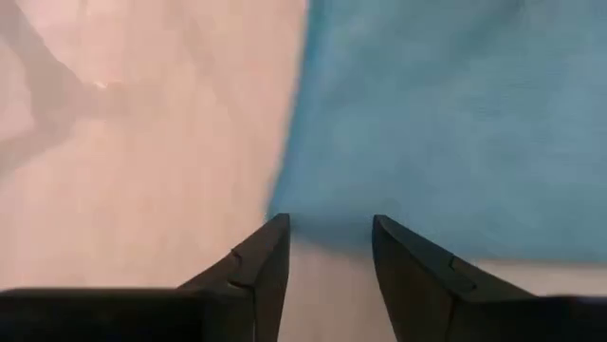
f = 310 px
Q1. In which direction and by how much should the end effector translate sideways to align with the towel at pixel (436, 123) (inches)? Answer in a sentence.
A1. The side-to-side move that centers the gripper on the towel at pixel (436, 123) is 2.0 in right.

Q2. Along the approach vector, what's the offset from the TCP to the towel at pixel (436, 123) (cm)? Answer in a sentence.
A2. Depth-wise, along the approach, the towel at pixel (436, 123) lies in front of the fingers by 4.7 cm.

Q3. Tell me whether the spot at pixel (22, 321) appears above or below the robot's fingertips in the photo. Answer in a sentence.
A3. In the photo, the spot at pixel (22, 321) is below the robot's fingertips.

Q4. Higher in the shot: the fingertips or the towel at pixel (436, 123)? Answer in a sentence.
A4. The towel at pixel (436, 123) is higher in the shot.

